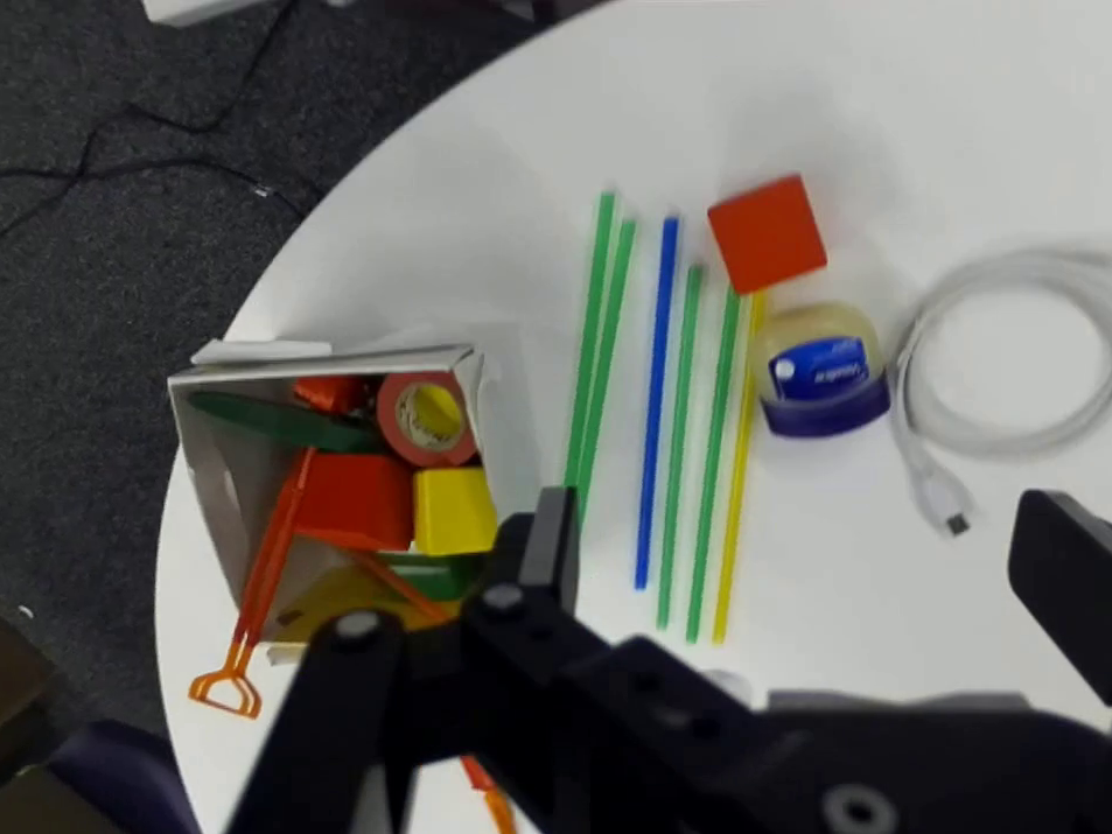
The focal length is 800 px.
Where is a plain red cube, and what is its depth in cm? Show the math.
Pixel: (766, 235)
Endpoints: (720, 252), (815, 217)
Size in the image = √((815 − 720)² + (252 − 217)²) = 101 px
Actual size ≈ 5.1 cm
Distance from the camera = focal length × actual size ÷ size in the image = 800 × 5.1 ÷ 101 = 40.4 cm
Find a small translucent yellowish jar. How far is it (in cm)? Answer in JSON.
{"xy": [822, 371], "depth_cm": 43.3}
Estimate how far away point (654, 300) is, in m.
0.483
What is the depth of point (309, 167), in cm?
126.8
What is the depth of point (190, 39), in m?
1.242
